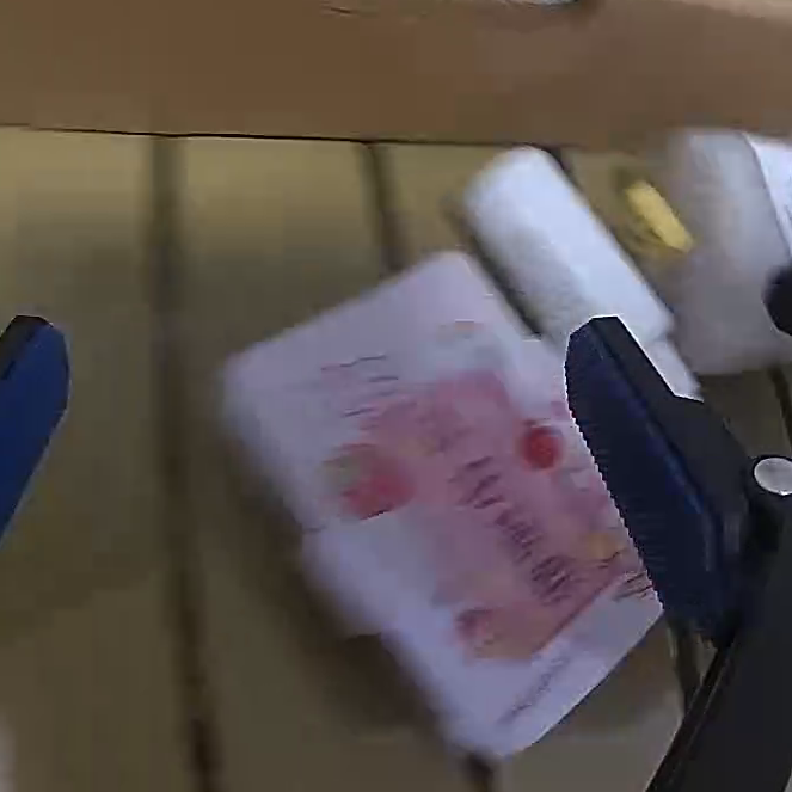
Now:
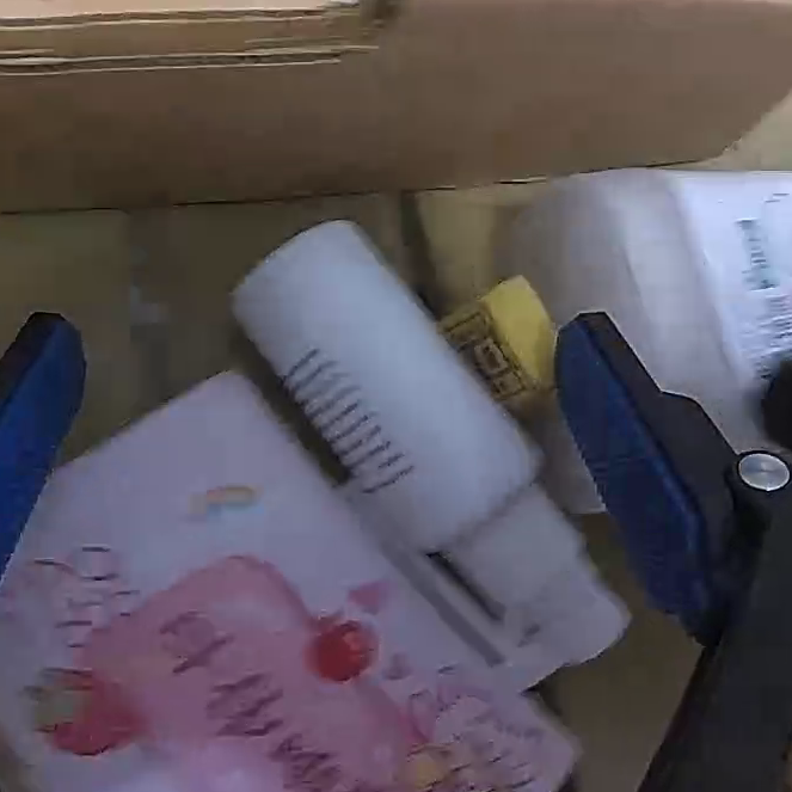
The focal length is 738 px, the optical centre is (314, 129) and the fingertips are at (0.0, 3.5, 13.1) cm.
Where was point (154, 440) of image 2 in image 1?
[413, 286]
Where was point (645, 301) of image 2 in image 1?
[736, 217]
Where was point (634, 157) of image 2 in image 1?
[725, 121]
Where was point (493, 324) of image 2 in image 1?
[638, 222]
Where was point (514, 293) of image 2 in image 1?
[650, 198]
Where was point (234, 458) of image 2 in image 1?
[465, 304]
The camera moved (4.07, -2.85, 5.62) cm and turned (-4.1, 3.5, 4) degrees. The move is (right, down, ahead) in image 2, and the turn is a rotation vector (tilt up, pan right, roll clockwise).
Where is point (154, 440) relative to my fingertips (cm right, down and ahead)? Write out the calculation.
In image 1: (413, 286)
Lens distortion: too large to triangulate
Depth ≈ 11.2 cm
Right of the camera ≈ -2.6 cm
Down from the camera ≈ 5.1 cm
Offset = (right, down, depth) − fingertips = (-2.6, 5.1, 11.2) − (0.0, 3.5, 13.1) = (-2.6, 1.6, -1.9) cm
If I closed now, would that point be between the fingertips? maybe
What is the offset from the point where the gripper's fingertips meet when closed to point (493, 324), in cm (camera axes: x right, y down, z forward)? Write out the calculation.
In image 1: (638, 222)
Lens distortion: noticeable, but triangulation still works here
Corrected for the turn = (638, 222) rotated by (4.1, -3.5, -4) degrees = (588, 147)
Disparity in y = 147 − 324 = -177 px
Pixels from centre = 147 − 129 = 18 px
Depth = (focal length × move down − pixels from centre × move ahead) / disparity = (738 × (-2.85) − 18 × 5.62) / (-177) = (-2103.3 − 101.16) / (-177) = -2204.46 / (-177) = 12.5 cm
Right of the camera ≈ 3.2 cm
Down from the camera ≈ 3.4 cm
Offset = (right, down, depth) − fingertips = (3.2, 3.4, 12.5) − (0.0, 3.5, 13.1) = (3.2, -0.1, -0.6) cm
If I closed now, would that point be between the fingertips? maybe
